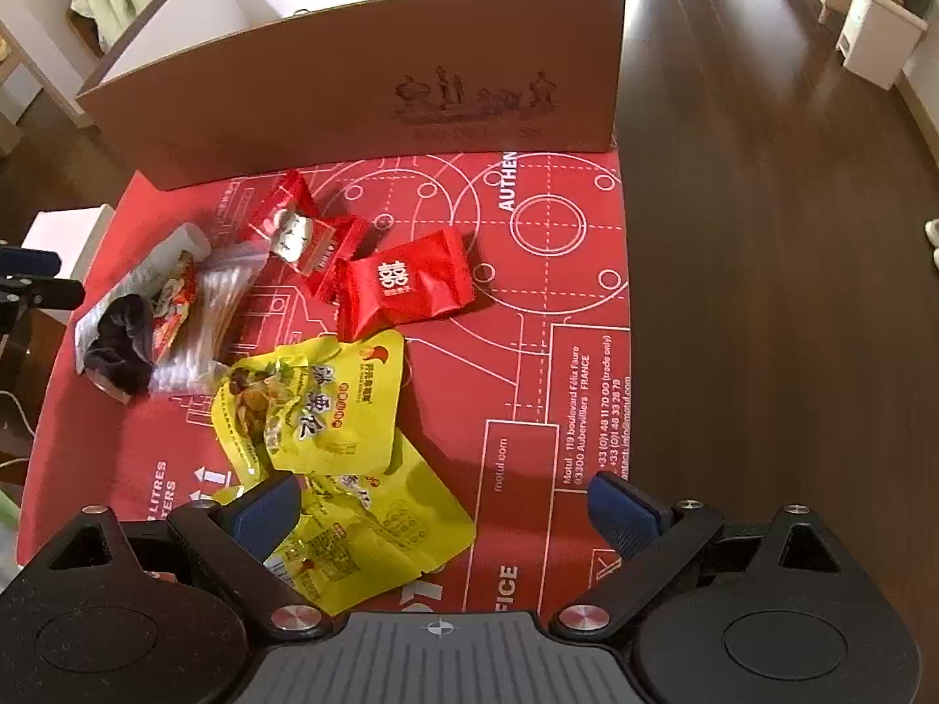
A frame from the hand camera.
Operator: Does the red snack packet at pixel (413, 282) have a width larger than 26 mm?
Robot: yes
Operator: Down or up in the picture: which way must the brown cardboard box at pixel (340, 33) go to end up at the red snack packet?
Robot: down
